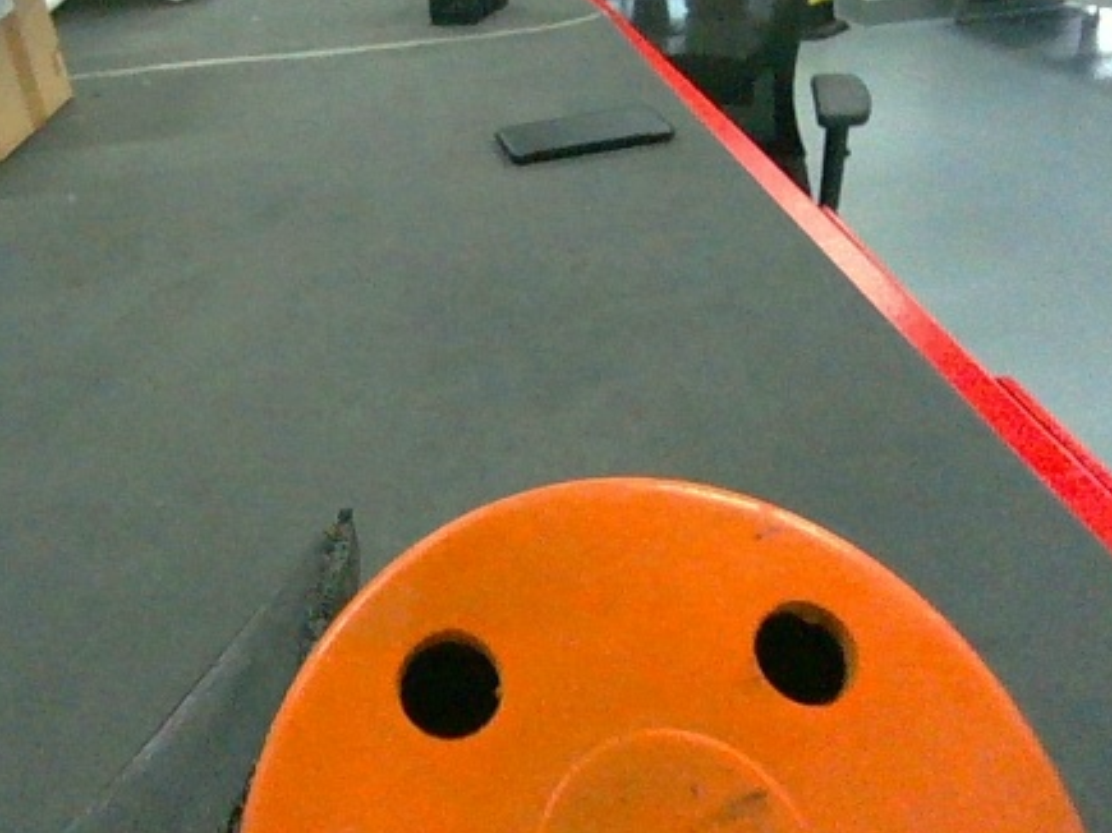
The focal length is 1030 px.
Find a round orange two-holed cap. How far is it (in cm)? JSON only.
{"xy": [622, 698], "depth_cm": 7.7}
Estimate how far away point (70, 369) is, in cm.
73.0
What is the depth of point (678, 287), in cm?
75.9
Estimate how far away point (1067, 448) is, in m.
0.557
